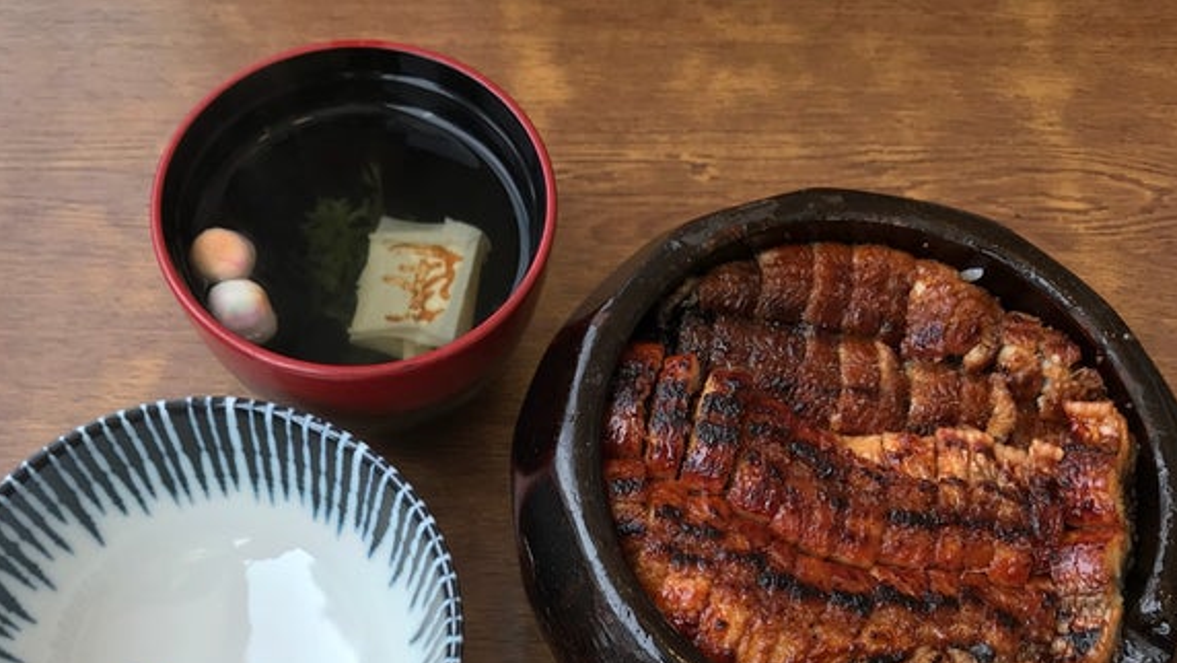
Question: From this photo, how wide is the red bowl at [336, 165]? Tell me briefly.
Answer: Just about 9.3 cm.

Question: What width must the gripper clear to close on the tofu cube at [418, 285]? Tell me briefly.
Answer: Best guess: 3.2 cm.

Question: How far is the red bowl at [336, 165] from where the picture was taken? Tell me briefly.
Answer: Looks like 41.8 cm.

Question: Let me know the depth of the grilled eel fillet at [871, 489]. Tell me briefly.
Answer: 34.6 cm from the camera.

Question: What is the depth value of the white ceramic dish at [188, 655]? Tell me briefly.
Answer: 39.0 cm or so.

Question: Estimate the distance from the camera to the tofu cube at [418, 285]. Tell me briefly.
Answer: About 40.4 cm from the camera.

